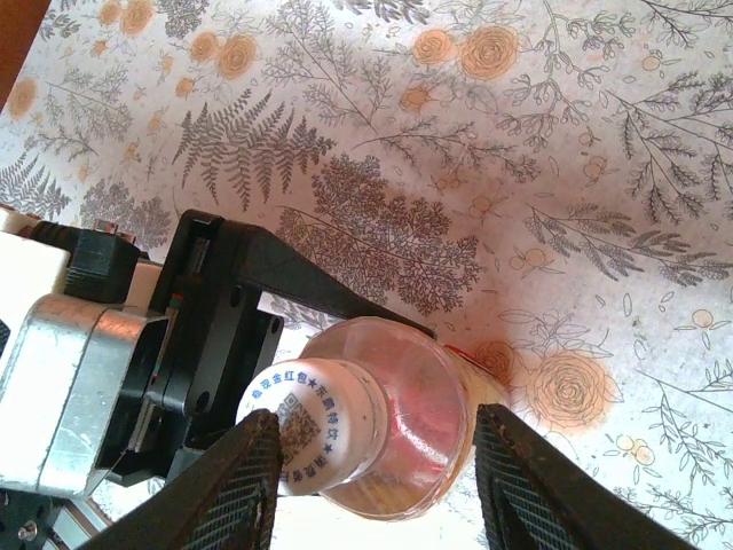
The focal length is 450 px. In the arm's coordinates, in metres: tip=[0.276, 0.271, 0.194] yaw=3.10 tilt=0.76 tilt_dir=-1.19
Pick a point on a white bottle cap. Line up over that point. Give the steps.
White bottle cap: at (329, 403)
Spot straight below the gripper: (433, 410)
Error right in the picture ≈ -0.011 m
Error up in the picture ≈ 0.005 m
Picture right, in the arm's axes = (cos(yaw), sin(yaw)) = (cos(3.10), sin(3.10)) = (-0.999, 0.042)
Picture up, in the arm's axes = (-sin(yaw), cos(yaw)) = (-0.042, -0.999)
Move = error right × picture right + error up × picture up = -0.011 × (-0.999, 0.042) + 0.005 × (-0.042, -0.999) = (0.011, -0.005) m
Goal = tip + move = (0.276, 0.271) + (0.011, -0.005) = (0.287, 0.266) m
Length of the move = √(0.011² + (-0.005)²) = 0.012 m
Lined up before the move (within 0.02 m)? 0.012 < 0.02, so yes
